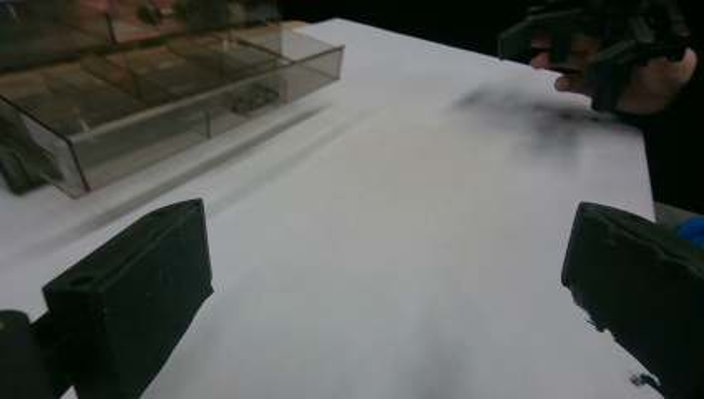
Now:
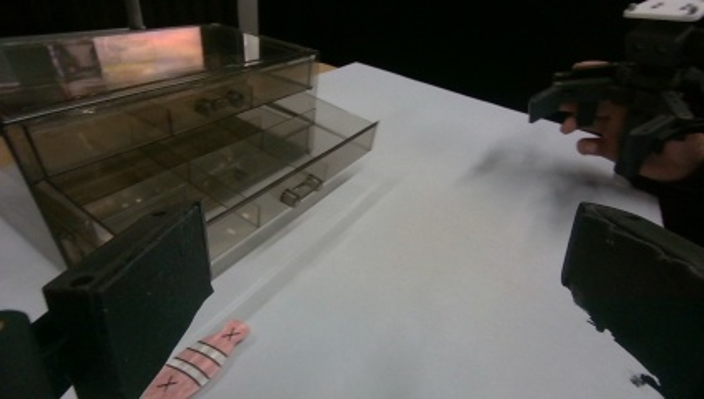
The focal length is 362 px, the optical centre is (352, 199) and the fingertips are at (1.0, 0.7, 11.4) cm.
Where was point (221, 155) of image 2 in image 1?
[176, 75]
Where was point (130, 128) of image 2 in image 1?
[60, 25]
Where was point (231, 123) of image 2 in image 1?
[186, 41]
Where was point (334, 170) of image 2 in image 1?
[296, 92]
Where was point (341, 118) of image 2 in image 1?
[306, 45]
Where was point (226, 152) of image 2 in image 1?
[181, 72]
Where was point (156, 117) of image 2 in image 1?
[91, 17]
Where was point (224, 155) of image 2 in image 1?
[178, 73]
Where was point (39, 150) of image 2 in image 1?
out of view
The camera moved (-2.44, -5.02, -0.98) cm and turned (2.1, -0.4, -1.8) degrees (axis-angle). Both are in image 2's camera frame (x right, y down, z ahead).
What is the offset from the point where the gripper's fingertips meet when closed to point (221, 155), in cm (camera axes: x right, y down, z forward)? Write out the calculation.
Same point in image 1: (176, 75)
Lens distortion: small
Without the rotation = (176, 75) rotated by (-2.1, 0.4, 1.8) degrees = (185, 85)
Shift in y = 85 - 155 = -70 px
Pixels from centre = 85 - 199 = -114 px
Depth = (focal length * move down - pixels from centre * move ahead) / shift = (362 * (-5.02) - (-114) * (-0.98)) / (-70) = (-1817.24 - 111.72) / (-70) = -1928.96 / (-70) = 27.6 cm
Right of the camera = (x - centre x) * depth / focal length = (221 - 352) * 27.6 / 362 = -10.0 cm
Down from the camera = (y - centre y) * depth / focal length = (155 - 199) * 27.6 / 362 = -3.4 cm
From the fingertips = (right, down, depth) - fingertips = (-10.0, -3.4, 27.6) - (1.0, 0.7, 11.4) = (-11.0, -4.1, 16.2) cm
Would the fingertips close on that exact spot? no
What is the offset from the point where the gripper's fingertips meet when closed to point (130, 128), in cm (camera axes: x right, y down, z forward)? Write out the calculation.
Same point in image 1: (60, 25)
Lens distortion: small
Without the rotation = (60, 25) rotated by (-2.1, 0.4, 1.8) degrees = (74, 33)
Shift in y = 33 - 128 = -95 px
Pixels from centre = 33 - 199 = -166 px
Depth = (focal length * move down - pixels from centre * move ahead) / shift = (362 * (-5.02) - (-166) * (-0.98)) / (-95) = (-1817.24 - 162.68) / (-95) = -1979.92 / (-95) = 20.8 cm
Right of the camera = (x - centre x) * depth / focal length = (130 - 352) * 20.8 / 362 = -12.8 cm
Down from the camera = (y - centre y) * depth / focal length = (128 - 199) * 20.8 / 362 = -4.1 cm
From the fingertips = (right, down, depth) - fingertips = (-12.8, -4.1, 20.8) - (1.0, 0.7, 11.4) = (-13.8, -4.8, 9.4) cm
Would the fingertips close on that exact spot? no
